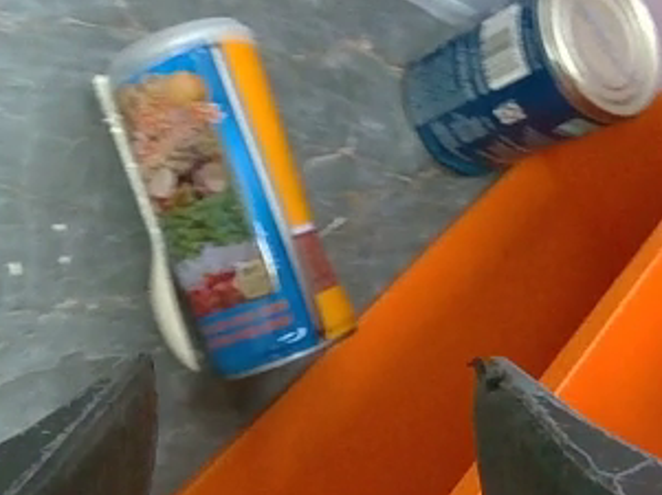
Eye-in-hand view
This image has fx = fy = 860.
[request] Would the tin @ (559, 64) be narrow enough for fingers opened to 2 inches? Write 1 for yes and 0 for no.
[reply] 0
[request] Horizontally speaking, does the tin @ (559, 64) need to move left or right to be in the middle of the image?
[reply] Left.
